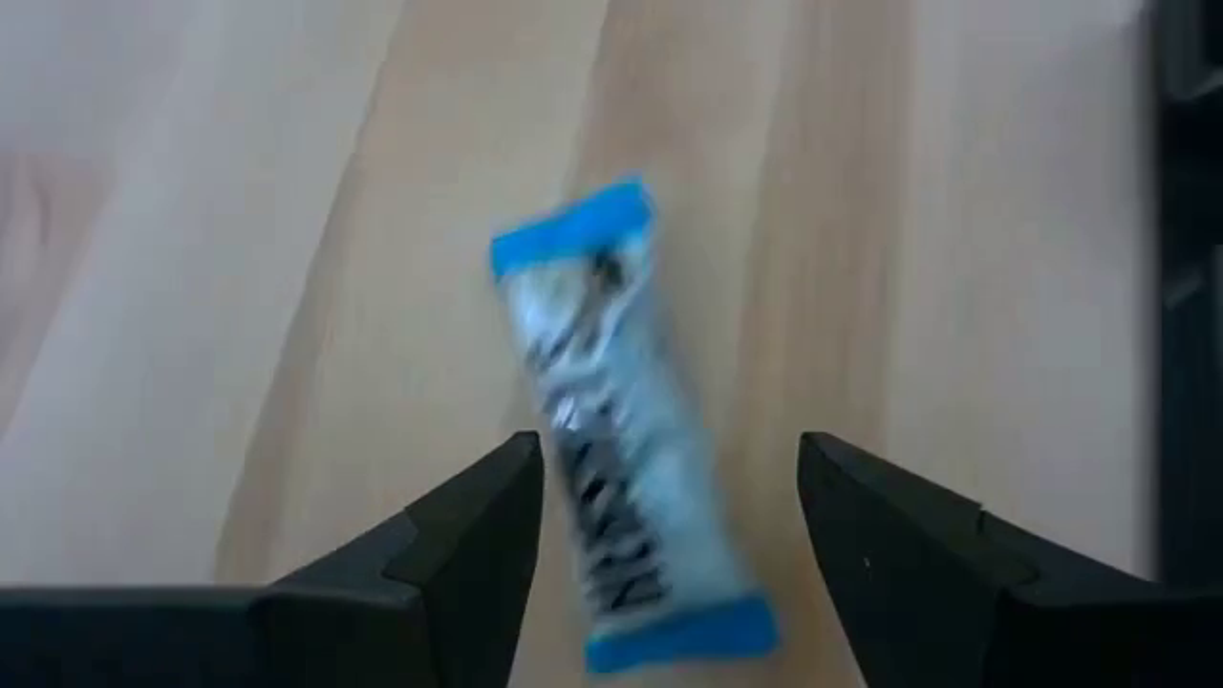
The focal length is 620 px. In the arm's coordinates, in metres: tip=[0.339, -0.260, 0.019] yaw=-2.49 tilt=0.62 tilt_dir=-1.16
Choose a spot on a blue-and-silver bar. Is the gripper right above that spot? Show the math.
Blue-and-silver bar: pixel (622, 430)
Going straight down, the gripper lands at: (669, 459)
Error right in the picture ≈ -0.009 m
Error up in the picture ≈ 0.004 m
Picture right, in the arm's axes = (cos(yaw), sin(yaw)) = (cos(-2.49), sin(-2.49)) = (-0.795, -0.606)
Picture up, in the arm's axes = (-sin(yaw), cos(yaw)) = (0.606, -0.795)
Move = error right · picture right + error up · picture up = -0.009 · (-0.795, -0.606) + 0.004 · (0.606, -0.795) = (0.010, 0.002) m
Target = tip + move = (0.339, -0.260) + (0.010, 0.002) = (0.349, -0.258) m
Distance to move = √(0.010² + 0.002²) = 0.010 m
Lined up (within 0.02 m)? 0.010 < 0.02, so yes
